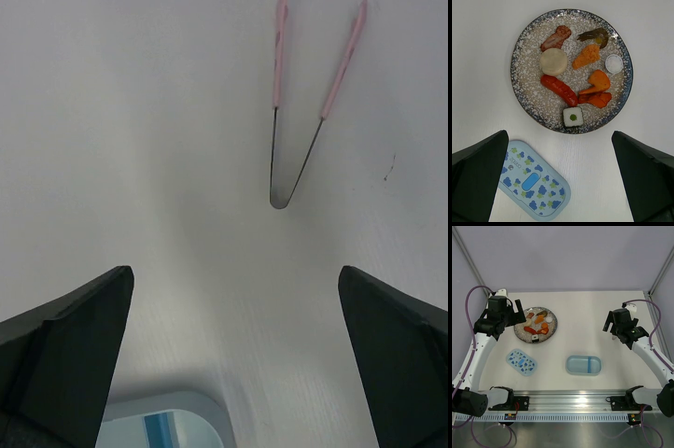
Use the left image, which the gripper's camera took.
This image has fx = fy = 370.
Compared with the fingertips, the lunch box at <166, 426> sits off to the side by 6.1 centimetres to the left.
